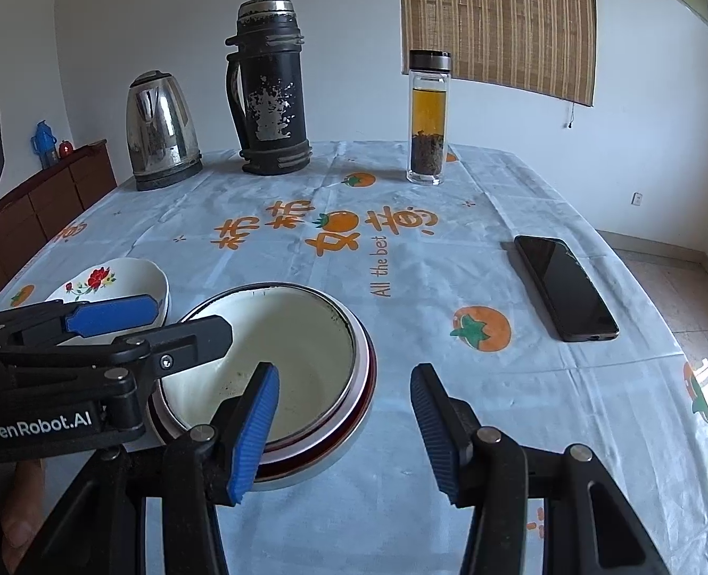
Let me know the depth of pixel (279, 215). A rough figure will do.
16 in
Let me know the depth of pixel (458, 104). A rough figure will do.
60 in
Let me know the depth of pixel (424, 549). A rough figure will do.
5 in
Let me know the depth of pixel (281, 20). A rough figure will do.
15 in
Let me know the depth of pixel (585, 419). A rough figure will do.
7 in
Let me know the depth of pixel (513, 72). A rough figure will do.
53 in
